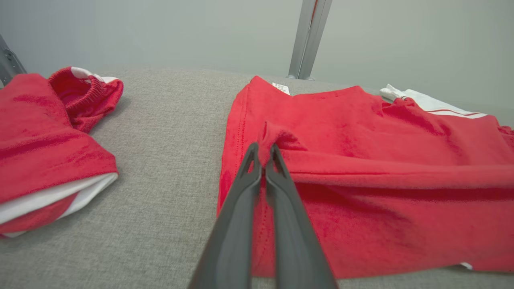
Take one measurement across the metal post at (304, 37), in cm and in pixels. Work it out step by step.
True size ≈ 7.6 cm
Endpoints: (295, 35), (320, 41)
Size in the image = sqrt((320 - 295)^2 + (41 - 35)^2) = 26 px
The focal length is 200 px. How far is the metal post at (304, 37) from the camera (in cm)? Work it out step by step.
Distance from the camera = focal length * true size / size in the image = 200 * 7.6 / 26 = 58.5 cm
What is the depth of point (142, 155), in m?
0.176
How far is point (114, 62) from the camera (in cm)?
64.7
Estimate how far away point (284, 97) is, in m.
0.257
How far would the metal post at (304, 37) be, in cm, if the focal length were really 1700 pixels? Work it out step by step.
Distance from the camera = focal length * true size / size in the image = 1700 * 7.6 / 26 = 496.9 cm
